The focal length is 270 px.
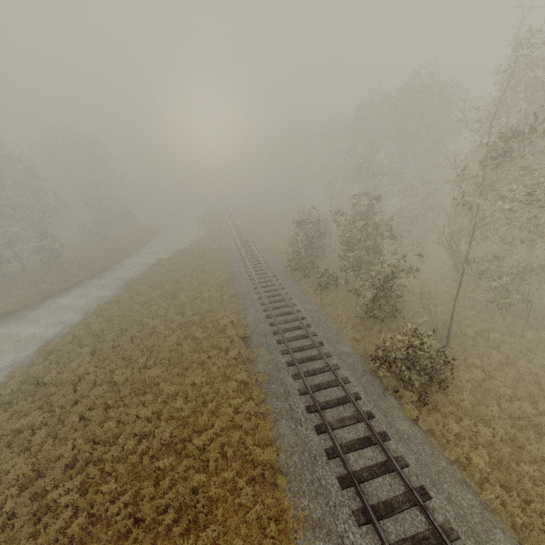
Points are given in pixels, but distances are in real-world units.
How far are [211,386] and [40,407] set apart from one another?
8704 millimetres

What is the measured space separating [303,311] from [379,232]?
294 inches

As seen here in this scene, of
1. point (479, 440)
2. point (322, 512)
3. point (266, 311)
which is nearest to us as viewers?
point (322, 512)

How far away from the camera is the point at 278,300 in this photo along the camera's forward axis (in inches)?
822

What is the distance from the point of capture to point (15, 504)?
9703mm

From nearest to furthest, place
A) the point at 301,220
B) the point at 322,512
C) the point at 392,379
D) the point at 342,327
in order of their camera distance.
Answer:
the point at 322,512 < the point at 392,379 < the point at 342,327 < the point at 301,220

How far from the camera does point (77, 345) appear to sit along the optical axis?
60.8 ft

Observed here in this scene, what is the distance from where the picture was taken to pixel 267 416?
1185 cm

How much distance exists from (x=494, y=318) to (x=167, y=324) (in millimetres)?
21714

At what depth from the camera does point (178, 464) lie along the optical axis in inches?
416

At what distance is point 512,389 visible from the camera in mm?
12375

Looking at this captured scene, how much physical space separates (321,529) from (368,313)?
11824 mm

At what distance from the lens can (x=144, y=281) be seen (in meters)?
27.8

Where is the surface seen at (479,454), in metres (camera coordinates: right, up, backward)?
(7.33, -6.43, -9.63)

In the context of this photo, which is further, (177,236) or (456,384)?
(177,236)

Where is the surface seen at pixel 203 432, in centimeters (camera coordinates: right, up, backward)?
(-289, -674, -1150)

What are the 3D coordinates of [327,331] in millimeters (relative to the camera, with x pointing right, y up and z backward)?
(3427, -3692, -17000)

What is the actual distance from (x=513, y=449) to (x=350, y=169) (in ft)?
86.5

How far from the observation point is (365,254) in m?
19.5

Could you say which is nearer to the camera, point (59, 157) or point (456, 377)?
point (456, 377)

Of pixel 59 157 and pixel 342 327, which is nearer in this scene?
pixel 342 327

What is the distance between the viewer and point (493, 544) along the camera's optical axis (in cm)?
739
